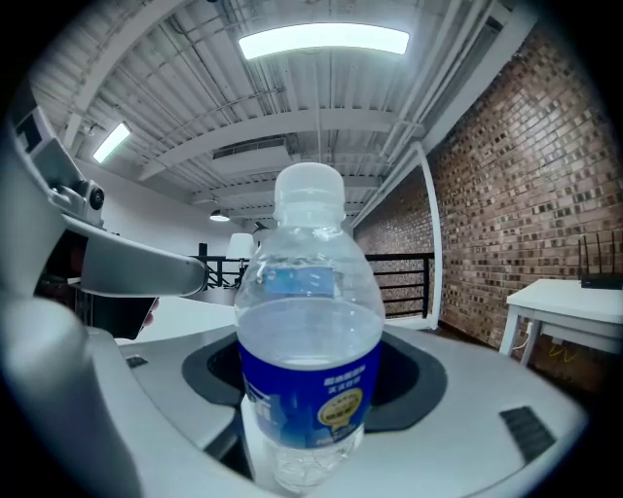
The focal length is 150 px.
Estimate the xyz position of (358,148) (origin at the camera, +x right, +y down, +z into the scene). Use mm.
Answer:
(856, -1767, 2255)

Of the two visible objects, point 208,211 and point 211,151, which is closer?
point 211,151

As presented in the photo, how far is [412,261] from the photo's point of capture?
2.07m

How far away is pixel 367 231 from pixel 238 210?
4.46m

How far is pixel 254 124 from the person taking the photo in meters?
1.61

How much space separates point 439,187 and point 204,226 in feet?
18.43

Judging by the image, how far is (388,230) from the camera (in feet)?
9.61

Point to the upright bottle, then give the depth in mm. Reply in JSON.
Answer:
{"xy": [309, 339], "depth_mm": 63}

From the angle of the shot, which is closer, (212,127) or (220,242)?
(212,127)

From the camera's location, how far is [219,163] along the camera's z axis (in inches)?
84.61

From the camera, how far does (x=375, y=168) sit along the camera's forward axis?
9.385 ft

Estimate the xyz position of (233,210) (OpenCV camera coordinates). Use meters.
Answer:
(-2.792, -1.333, 4.862)

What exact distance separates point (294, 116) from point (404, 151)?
5.838 ft

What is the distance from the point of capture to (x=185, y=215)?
333.2 cm

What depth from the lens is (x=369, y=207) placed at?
12.966 feet

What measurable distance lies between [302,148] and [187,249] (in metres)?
3.95

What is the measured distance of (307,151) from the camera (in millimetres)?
2297
